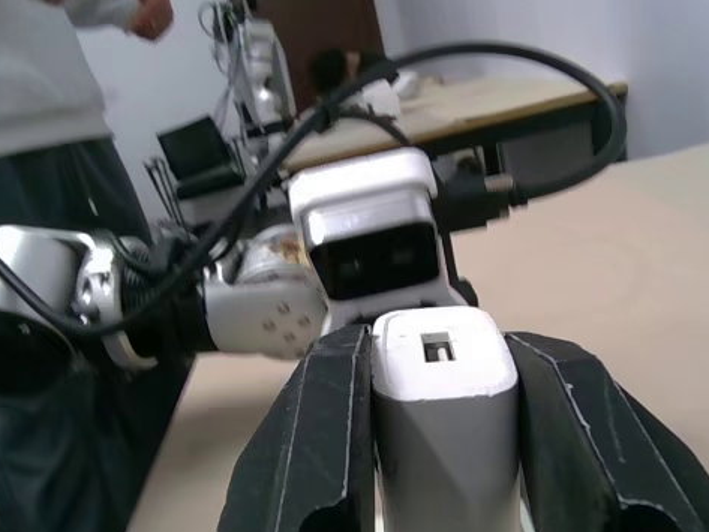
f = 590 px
From the viewpoint of this shot, is pixel (53, 282) under 5 inches away? True or false? False.
Depth reading at pixel (59, 336)? Don't use digits. Eleven inches.
Depth to the white charger at (441, 423), please. Don't use digits. Three inches.
Give me the depth of pixel (531, 453). Don't use digits. Three inches.
I'd like the distance from the camera to pixel (562, 387). Don't use digits. Three inches.
Pixel (574, 381) is how far from the camera? Don't use digits. Three inches.
